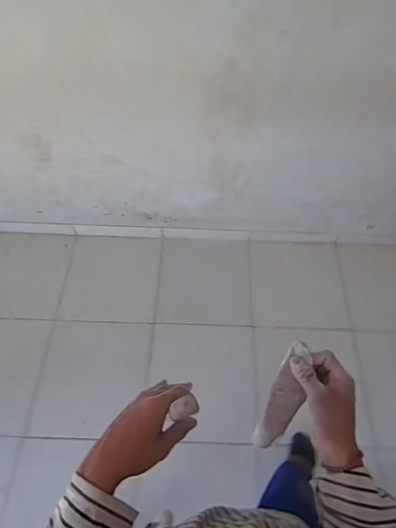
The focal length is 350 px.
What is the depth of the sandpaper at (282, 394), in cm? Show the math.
Edge pixels: (303, 342), (263, 448)
Actual span ~ 15.1 cm
Span in pixels = sqrt((303 - 263)**2 + (448 - 342)**2) = 113 px
Distance from the camera = focal length * actual span / span in pixels = 350 * 15.1 / 113 = 46.8 cm
